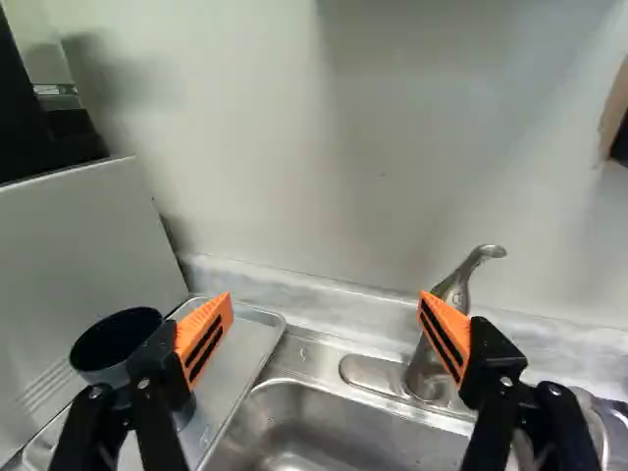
Query: If you stretched a string from the faucet at (427, 364) straight to the tray at (257, 329), how long would it be?
(A) 6.5 in (B) 12.4 in (C) 3.4 in
Result: B
Query: Compute the depth of the tray at (257, 329) in camera coordinates.
(A) 18.5 in (B) 38.7 in (C) 8.9 in (D) 4.3 in
Result: A
Query: Pick the nearer of point (173, 140) and the faucet at (427, 364).
(A) point (173, 140) (B) the faucet at (427, 364)
Result: B
Query: What depth would a depth sensor at the camera report for the cup at (116, 343)?
(A) 46.1 in (B) 11.4 in (C) 23.0 in
Result: B
Query: Tell me the distance from the viewpoint to point (315, 166).
(A) 6.9 in (B) 14.1 in
Result: B
